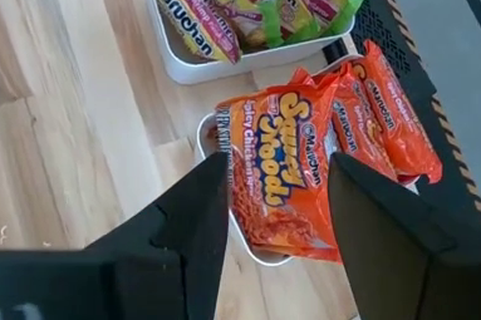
How much does the wrist need to advance for the fingertips to be even with the yellow snack packet near column 185, row 5? Answer in a sentence.
Answer:
Along the tool axis, the yellow snack packet near column 185, row 5 sits beyond the tool tip by 25.3 centimeters.
Is the yellow snack packet near column 185, row 5 leftward or rightward of the gripper? Answer in a sentence.
Answer:
In this image, the yellow snack packet near column 185, row 5 sits on the gripper's left.
